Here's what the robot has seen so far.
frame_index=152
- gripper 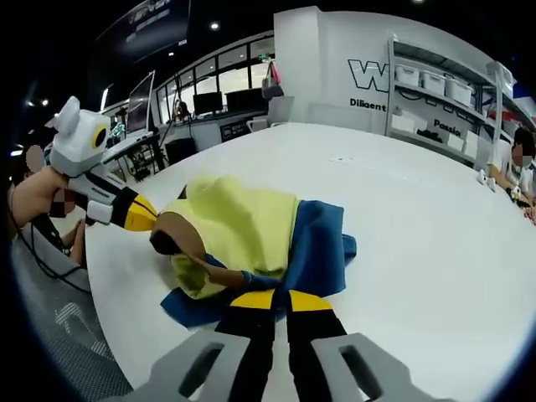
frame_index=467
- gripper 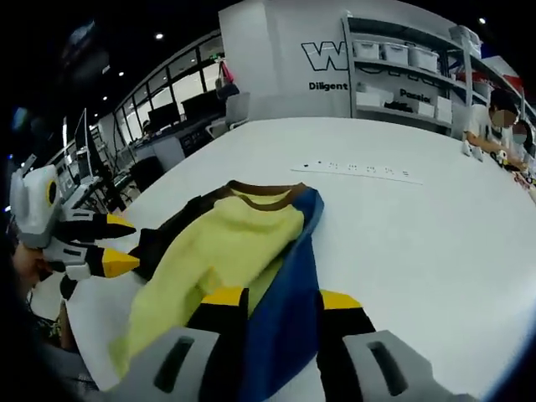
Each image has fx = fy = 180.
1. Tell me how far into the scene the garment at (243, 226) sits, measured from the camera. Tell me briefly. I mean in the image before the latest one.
It's roughly 145 millimeters from the lens.
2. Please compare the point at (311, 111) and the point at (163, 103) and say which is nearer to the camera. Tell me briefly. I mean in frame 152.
The point at (311, 111) is the nearer one.
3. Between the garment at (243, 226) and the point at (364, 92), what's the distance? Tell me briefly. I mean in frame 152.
Estimated: 2714 millimeters.
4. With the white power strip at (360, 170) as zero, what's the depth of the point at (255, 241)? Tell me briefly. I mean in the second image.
I'd say -127 millimeters.
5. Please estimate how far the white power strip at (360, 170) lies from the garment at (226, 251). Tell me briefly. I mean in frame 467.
Straight line: 303 millimeters.
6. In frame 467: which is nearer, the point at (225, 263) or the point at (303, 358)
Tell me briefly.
The point at (303, 358) is closer.
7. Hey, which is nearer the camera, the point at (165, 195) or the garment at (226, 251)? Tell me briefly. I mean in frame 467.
the garment at (226, 251)
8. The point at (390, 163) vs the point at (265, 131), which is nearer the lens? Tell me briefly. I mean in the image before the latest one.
The point at (390, 163) is nearer.
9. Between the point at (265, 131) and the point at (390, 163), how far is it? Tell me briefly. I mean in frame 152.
Around 598 millimeters.
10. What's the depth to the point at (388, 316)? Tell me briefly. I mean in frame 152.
Approximately 123 millimeters.
